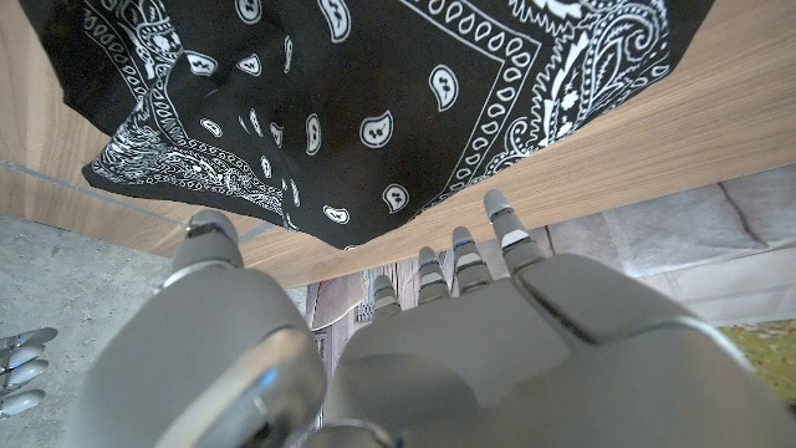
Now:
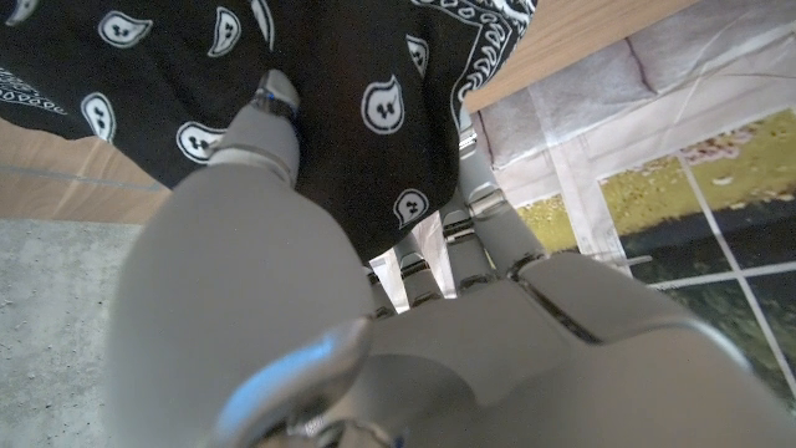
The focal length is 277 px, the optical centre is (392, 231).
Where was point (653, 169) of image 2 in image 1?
[774, 333]
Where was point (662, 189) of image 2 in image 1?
[790, 361]
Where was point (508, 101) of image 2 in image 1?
[579, 222]
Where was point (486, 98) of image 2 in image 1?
[555, 217]
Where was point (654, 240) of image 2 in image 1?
out of view
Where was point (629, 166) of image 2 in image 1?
[738, 321]
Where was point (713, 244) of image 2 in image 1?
out of view
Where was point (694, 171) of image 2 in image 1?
out of view
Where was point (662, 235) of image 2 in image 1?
out of view
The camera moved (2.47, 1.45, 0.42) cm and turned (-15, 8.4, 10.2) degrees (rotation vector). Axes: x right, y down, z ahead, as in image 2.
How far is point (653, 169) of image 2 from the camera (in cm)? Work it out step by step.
In image 1: (774, 333)
Lens distortion: small, but non-square pixels can throw off triangulation
Depth ≈ 31.0 cm
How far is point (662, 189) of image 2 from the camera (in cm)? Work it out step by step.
In image 1: (790, 361)
Lens distortion: small, but non-square pixels can throw off triangulation
Depth ≈ 30.2 cm
